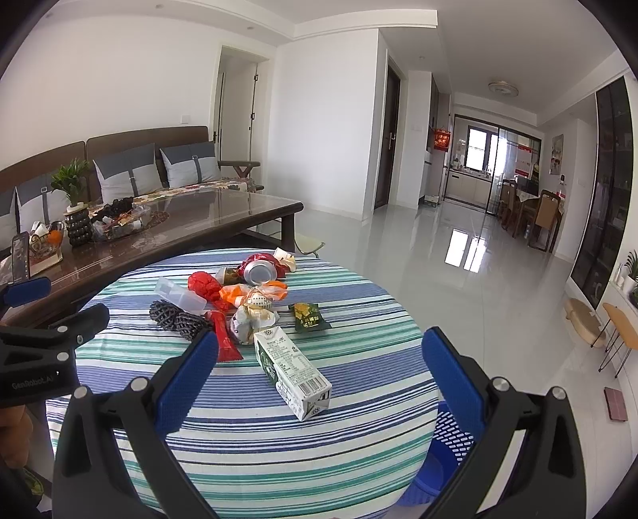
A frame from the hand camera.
(1) How far should the jaws open to grab the green packet (millimeters)?
Solution: 47 mm
(2) distance camera the milk carton
I need it in millimeters.
Solution: 248 mm
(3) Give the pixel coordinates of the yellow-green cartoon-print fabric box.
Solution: Not in view
